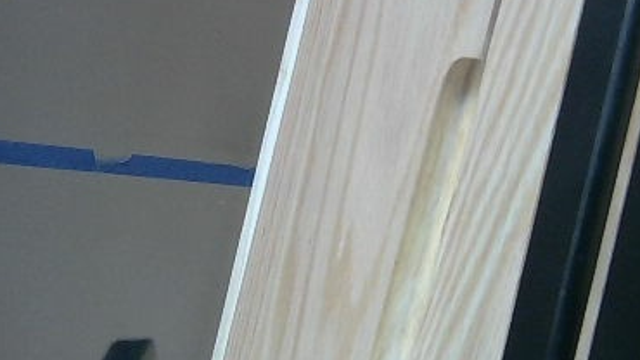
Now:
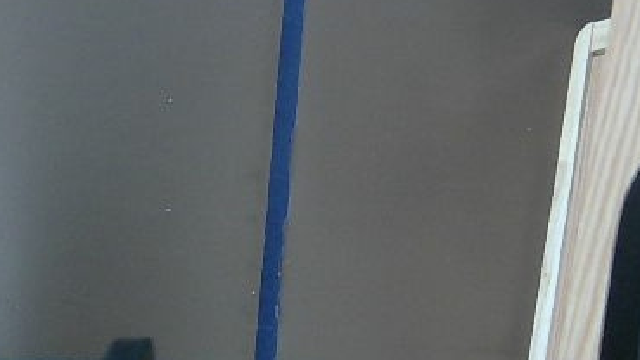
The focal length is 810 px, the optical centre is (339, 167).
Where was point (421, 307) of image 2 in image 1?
[147, 91]
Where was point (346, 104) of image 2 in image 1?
out of view
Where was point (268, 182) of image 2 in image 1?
out of view
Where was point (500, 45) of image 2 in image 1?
out of view
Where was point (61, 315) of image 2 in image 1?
out of view
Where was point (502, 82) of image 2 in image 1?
out of view
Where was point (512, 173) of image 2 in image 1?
out of view
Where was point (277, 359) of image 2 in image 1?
out of view
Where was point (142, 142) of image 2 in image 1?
out of view
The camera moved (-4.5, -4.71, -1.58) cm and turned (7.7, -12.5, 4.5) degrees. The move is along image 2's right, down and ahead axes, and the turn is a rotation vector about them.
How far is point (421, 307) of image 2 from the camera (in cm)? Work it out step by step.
Same point in image 1: (147, 91)
Lens distortion: small
Without the rotation = (147, 91) rotated by (-7.7, 12.5, -4.5) degrees = (327, 209)
Disparity in y = 209 − 307 = -98 px
Pixels from centre = 209 − 167 = 42 px
Depth = (focal length × move down − pixels from centre × move ahead) / disparity = (810 × (-4.71) − 42 × (-1.58)) / (-98) = (-3815.1 − (-66.36)) / (-98) = -3748.74 / (-98) = 38.3 cm
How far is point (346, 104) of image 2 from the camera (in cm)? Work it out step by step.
Same point in image 1: out of view, so can't triangulate
Depth by eye ≈ 37.5 cm
